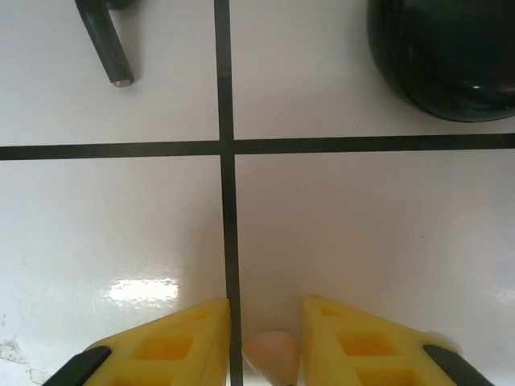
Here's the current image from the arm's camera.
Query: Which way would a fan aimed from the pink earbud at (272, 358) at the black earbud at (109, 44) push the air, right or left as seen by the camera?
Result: Left
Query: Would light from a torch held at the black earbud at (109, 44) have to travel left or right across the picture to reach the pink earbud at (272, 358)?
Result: Right
